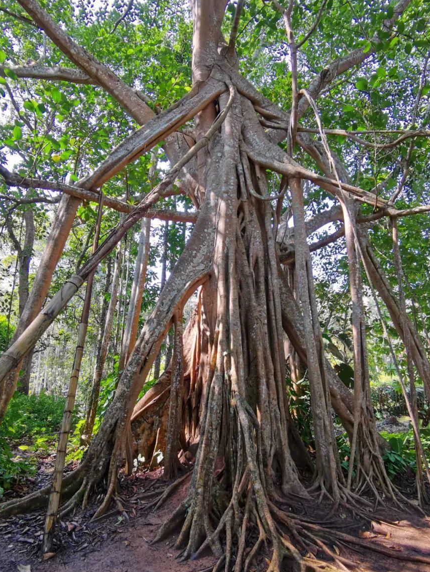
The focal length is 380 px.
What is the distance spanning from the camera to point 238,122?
15.9ft

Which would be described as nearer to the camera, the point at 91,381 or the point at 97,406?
the point at 97,406

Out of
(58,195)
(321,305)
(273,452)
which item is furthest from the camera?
(321,305)

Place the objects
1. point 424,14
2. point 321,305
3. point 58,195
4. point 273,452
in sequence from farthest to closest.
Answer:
point 321,305 → point 424,14 → point 58,195 → point 273,452

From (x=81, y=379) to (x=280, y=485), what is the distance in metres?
19.3

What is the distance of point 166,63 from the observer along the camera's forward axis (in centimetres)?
724

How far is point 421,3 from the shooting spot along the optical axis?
20.2 ft

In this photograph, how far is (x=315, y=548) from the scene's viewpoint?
240 centimetres

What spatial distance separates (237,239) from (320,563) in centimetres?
289

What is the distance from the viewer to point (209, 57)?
5314 millimetres

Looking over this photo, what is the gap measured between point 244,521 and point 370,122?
464cm

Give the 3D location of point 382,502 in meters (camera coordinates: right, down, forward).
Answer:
(1.47, 1.89, 3.27)

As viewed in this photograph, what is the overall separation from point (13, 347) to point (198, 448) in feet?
5.22

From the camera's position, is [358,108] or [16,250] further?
[16,250]

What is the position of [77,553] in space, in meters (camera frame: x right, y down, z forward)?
(-0.90, 1.77, 2.51)

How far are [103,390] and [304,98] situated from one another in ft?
17.7

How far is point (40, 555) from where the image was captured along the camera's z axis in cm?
246

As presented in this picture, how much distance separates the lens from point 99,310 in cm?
1491

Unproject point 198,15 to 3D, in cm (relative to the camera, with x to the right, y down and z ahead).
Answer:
(-22, -369, 532)

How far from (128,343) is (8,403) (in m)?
2.35

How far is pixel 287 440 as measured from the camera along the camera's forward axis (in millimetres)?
3543

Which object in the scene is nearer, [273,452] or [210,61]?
[273,452]

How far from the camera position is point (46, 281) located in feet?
12.3
